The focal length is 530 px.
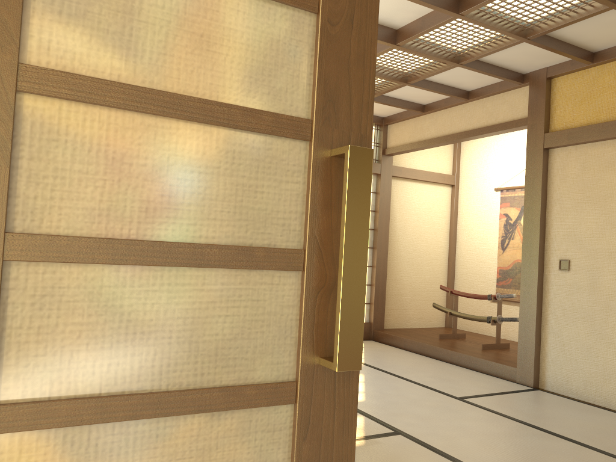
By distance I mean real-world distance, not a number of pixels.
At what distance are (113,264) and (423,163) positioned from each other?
24.0 ft

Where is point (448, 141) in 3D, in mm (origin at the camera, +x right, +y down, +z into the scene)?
(1617, -1028, 6142)

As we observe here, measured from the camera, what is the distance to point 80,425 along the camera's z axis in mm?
595

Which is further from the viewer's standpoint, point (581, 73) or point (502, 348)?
point (502, 348)

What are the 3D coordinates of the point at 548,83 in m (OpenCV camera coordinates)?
(2.27, -1.39, 5.03)

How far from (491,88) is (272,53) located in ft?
17.7

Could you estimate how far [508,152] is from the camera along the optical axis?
7.12m

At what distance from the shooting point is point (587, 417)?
4.05 m

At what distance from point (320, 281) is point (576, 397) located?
4721 mm

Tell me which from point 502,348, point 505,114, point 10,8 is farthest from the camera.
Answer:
point 502,348

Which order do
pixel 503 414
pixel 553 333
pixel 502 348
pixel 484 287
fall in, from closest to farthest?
pixel 503 414
pixel 553 333
pixel 502 348
pixel 484 287

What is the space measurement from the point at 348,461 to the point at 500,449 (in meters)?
2.90

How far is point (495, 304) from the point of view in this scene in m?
7.13

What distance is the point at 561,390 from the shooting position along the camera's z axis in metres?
4.75

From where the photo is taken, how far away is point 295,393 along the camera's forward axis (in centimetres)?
73

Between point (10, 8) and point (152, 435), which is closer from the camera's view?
point (10, 8)

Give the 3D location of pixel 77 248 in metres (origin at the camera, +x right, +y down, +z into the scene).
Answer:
(-0.26, 0.02, 0.59)

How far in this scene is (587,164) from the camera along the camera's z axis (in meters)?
4.68

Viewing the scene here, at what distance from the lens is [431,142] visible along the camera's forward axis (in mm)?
6390

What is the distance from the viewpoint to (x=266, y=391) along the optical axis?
0.70 meters

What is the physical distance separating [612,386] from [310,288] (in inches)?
179

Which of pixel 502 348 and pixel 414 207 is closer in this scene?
pixel 502 348

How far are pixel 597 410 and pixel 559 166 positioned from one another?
213cm
